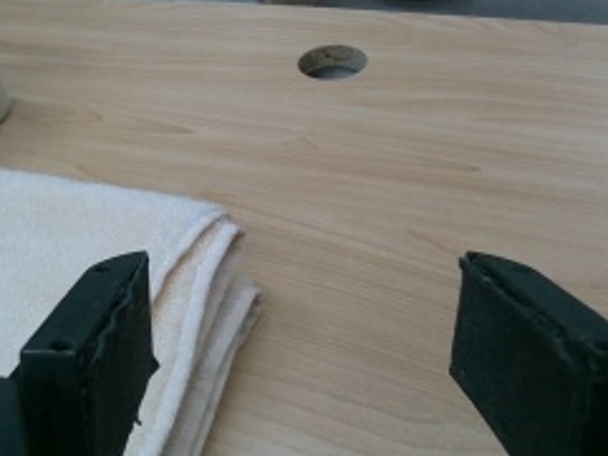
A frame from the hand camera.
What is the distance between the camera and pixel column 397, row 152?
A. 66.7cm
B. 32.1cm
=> B.
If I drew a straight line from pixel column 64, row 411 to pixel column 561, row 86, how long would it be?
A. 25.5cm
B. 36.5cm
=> B.
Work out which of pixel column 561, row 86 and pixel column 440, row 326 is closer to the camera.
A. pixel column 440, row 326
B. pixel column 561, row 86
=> A.
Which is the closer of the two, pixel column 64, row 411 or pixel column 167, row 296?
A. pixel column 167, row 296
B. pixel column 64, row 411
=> B.
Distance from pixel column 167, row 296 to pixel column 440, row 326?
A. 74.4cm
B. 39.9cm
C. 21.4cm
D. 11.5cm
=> D.
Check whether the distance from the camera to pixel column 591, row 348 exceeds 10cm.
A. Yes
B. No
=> B.
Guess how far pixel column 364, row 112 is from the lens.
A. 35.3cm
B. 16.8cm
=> A.
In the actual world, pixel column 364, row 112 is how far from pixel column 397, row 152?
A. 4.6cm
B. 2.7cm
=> A.
